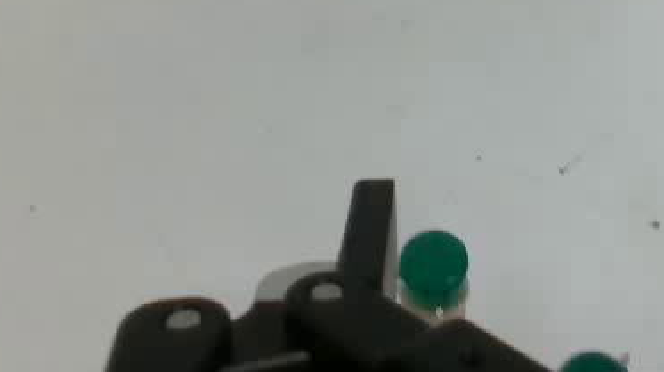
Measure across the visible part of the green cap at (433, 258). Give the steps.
Physical size ≈ 3.8 cm
Edge pixels: (433, 232), (433, 307)
Apparent size = 307 - 232 = 75 px
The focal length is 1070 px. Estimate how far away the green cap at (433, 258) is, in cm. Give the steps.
Depth = focal length × physical size / apparent size = 1070 × 3.8 / 75 = 54.2 cm
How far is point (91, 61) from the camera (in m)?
0.778
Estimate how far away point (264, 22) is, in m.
0.808
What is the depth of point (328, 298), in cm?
13.8
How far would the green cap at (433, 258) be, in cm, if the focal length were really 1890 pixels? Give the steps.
Depth = focal length × physical size / apparent size = 1890 × 3.8 / 75 = 95.8 cm
